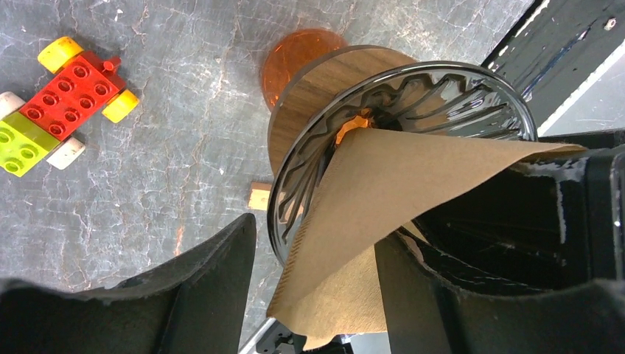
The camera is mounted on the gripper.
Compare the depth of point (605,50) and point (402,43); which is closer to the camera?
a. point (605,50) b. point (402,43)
b. point (402,43)
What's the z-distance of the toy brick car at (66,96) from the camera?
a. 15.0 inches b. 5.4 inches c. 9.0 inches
c. 9.0 inches
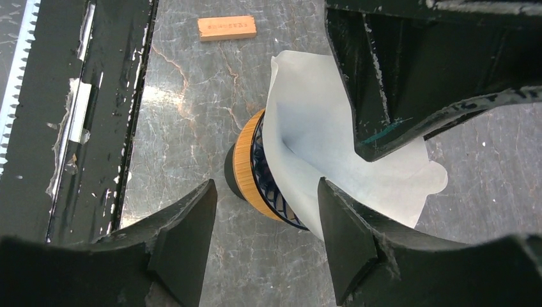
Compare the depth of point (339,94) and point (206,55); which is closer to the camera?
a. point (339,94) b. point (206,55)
a. point (339,94)
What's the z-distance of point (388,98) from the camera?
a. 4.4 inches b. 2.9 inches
a. 4.4 inches
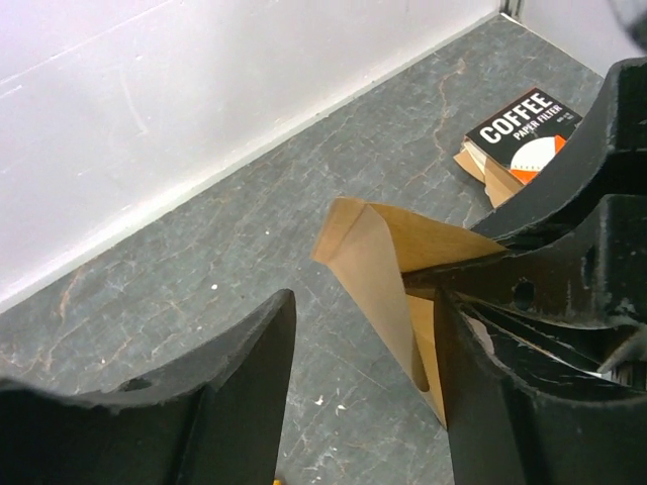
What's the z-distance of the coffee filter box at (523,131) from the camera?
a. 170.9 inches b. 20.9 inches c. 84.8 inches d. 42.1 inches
b. 20.9 inches
